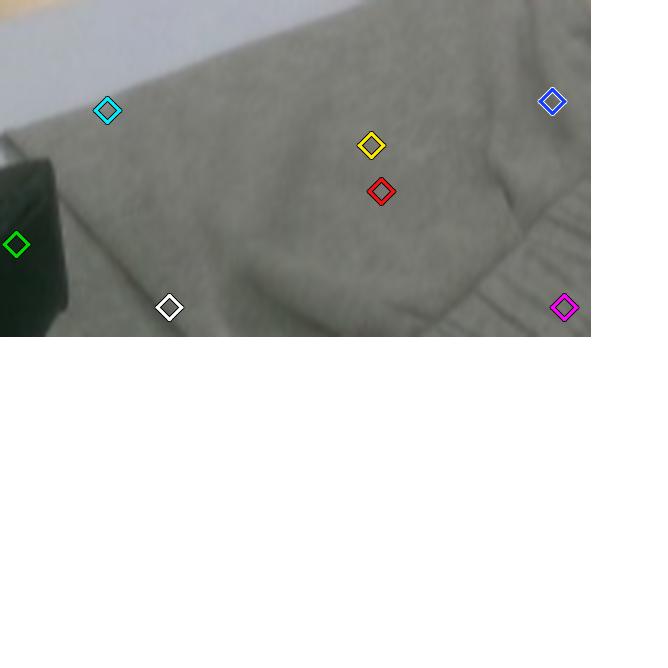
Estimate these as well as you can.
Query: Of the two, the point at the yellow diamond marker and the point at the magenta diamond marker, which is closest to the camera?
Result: the point at the magenta diamond marker
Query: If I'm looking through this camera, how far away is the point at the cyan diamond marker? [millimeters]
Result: ~241 millimeters
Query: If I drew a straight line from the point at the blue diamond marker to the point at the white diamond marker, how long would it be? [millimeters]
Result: ~136 millimeters
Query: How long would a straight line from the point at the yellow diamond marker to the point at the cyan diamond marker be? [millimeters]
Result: ~95 millimeters
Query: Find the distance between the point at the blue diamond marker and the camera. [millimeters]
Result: ~217 millimeters
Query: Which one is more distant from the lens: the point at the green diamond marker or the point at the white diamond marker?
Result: the point at the white diamond marker
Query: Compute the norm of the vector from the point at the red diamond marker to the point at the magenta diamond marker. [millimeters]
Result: ~65 millimeters
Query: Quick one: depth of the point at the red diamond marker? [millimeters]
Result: ~210 millimeters
